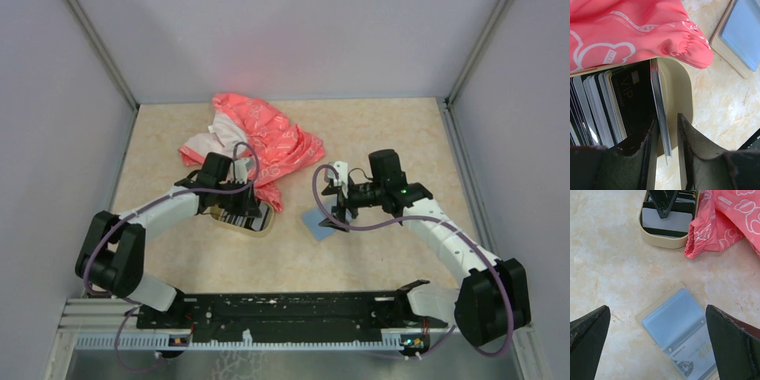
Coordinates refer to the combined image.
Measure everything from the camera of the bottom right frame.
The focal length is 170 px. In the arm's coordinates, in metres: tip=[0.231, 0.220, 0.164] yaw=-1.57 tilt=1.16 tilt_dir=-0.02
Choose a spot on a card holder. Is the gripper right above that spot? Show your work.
Card holder: at (680, 328)
Where the gripper would land: (656, 323)
Error right in the picture ≈ 0.040 m
Error up in the picture ≈ -0.009 m
Picture right, in the arm's axes = (cos(yaw), sin(yaw)) = (cos(-1.57), sin(-1.57)) = (0.001, -1.000)
Picture up, in the arm's axes = (-sin(yaw), cos(yaw)) = (1.000, 0.001)
Move = error right * picture right + error up * picture up = 0.040 * (0.001, -1.000) + (-0.009) * (1.000, 0.001) = (-0.009, -0.040) m
Target = tip + move = (0.231, 0.220) + (-0.009, -0.040) = (0.222, 0.180) m
Distance to move = sqrt((-0.009)^2 + (-0.040)^2) = 0.041 m
Lined up (within 0.02 m)? 0.041 >= 0.02, so no
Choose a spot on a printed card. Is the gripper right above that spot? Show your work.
Printed card: at (688, 358)
Where the gripper would land: (656, 323)
Error right in the picture ≈ 0.051 m
Error up in the picture ≈ -0.055 m
Picture right, in the arm's axes = (cos(yaw), sin(yaw)) = (cos(-1.57), sin(-1.57)) = (0.001, -1.000)
Picture up, in the arm's axes = (-sin(yaw), cos(yaw)) = (1.000, 0.001)
Move = error right * picture right + error up * picture up = 0.051 * (0.001, -1.000) + (-0.055) * (1.000, 0.001) = (-0.055, -0.051) m
Target = tip + move = (0.231, 0.220) + (-0.055, -0.051) = (0.176, 0.169) m
Distance to move = sqrt((-0.055)^2 + (-0.051)^2) = 0.075 m
Lined up (within 0.02 m)? 0.075 >= 0.02, so no
